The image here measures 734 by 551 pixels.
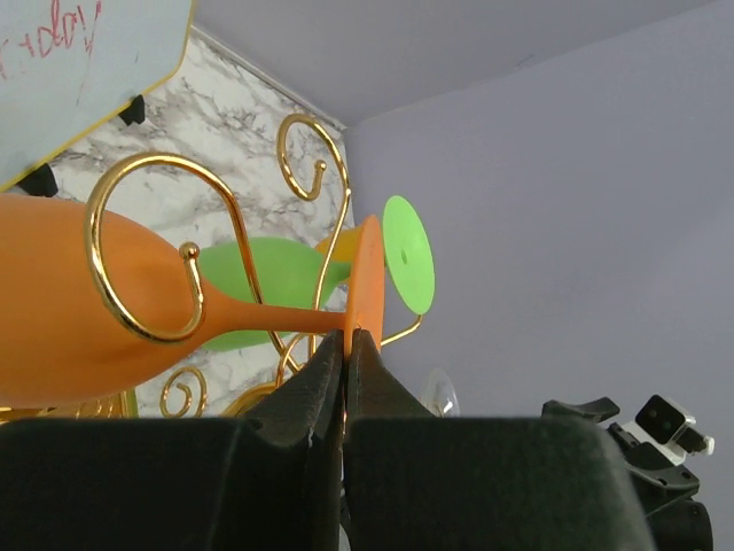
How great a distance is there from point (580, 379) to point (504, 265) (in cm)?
25.4

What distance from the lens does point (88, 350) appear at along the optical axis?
13.3 cm

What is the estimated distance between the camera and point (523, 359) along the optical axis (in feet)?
2.86

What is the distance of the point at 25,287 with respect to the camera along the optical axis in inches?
4.97

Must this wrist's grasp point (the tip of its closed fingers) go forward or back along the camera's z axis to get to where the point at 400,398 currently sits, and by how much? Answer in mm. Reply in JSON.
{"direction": "back", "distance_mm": 62}

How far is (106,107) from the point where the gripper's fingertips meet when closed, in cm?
44.3

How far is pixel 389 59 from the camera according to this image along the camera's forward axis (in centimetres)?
80.6

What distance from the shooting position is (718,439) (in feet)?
2.39

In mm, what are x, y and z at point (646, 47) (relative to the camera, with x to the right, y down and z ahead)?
(489, -414, 789)

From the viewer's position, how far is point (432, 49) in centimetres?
79.6

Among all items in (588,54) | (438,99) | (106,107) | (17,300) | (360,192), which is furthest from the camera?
(360,192)

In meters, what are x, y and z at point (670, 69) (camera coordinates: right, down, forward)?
(0.520, -0.367, 0.771)

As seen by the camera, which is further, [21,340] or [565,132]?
[565,132]

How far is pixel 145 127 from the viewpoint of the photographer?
1.756 ft

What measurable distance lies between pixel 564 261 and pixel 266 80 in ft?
2.08

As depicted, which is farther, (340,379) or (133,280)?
(133,280)

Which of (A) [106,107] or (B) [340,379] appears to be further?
(A) [106,107]

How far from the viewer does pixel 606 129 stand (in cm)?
81.4

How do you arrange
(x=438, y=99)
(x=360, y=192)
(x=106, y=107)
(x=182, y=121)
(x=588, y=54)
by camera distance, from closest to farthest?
(x=106, y=107) < (x=182, y=121) < (x=588, y=54) < (x=438, y=99) < (x=360, y=192)

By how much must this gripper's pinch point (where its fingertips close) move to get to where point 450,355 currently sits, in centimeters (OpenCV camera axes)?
(17.2, 13.5, 78.9)

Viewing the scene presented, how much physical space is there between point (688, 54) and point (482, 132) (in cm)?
36.2

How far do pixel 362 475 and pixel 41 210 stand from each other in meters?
0.15

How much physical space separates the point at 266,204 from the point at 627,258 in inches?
24.97

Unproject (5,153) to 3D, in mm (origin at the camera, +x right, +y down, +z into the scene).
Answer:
(-288, -101, 350)

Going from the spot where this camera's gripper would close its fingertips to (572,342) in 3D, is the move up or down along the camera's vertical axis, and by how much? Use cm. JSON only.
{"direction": "down", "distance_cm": 9.5}

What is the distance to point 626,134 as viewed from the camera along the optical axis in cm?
79.8

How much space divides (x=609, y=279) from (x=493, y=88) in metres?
0.44
